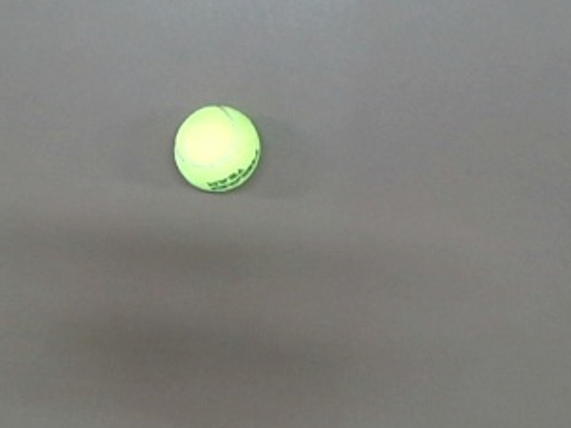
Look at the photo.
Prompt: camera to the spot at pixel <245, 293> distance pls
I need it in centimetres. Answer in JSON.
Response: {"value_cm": 61.6}

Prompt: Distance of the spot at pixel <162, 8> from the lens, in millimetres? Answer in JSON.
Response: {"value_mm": 566}

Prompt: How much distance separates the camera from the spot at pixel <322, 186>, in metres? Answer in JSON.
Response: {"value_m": 0.602}

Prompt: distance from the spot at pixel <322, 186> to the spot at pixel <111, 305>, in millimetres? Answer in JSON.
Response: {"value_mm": 203}

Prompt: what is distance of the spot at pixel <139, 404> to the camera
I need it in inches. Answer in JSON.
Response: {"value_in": 24.8}

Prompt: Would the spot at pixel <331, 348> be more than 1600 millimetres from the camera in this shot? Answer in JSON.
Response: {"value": false}

